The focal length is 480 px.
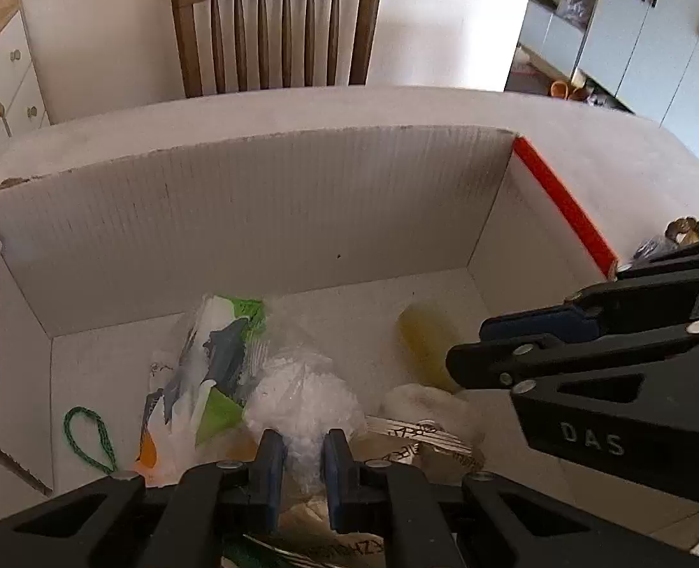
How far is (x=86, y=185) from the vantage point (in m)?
0.19

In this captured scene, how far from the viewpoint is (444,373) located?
9.40 inches

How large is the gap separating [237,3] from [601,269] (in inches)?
37.95

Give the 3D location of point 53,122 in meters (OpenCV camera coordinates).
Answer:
(-0.697, -0.411, 0.946)

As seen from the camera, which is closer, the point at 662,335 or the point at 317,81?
the point at 662,335

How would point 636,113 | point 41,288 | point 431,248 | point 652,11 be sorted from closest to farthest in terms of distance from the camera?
1. point 41,288
2. point 431,248
3. point 652,11
4. point 636,113

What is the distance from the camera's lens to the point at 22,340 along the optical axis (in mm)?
198

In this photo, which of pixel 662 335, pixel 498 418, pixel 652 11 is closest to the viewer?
pixel 662 335

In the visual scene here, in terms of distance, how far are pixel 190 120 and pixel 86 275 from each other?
0.777ft

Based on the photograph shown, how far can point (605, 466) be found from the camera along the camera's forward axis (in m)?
0.10

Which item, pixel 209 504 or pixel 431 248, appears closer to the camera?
pixel 209 504

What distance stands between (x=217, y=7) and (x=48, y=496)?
96.8 cm

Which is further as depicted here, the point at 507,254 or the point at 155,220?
the point at 507,254

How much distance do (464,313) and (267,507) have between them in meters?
0.22

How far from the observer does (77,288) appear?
224 millimetres

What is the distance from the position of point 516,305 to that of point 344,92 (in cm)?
30.4

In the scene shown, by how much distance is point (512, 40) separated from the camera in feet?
4.07

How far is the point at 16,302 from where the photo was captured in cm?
19.8

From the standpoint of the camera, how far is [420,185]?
25.1 centimetres

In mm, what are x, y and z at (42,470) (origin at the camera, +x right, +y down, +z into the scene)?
(-145, 87, 180)

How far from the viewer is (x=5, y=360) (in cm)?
17.2

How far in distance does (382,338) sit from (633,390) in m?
0.18

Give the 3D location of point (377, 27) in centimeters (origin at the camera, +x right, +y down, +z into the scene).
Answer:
(8.4, -65.5, 109.5)
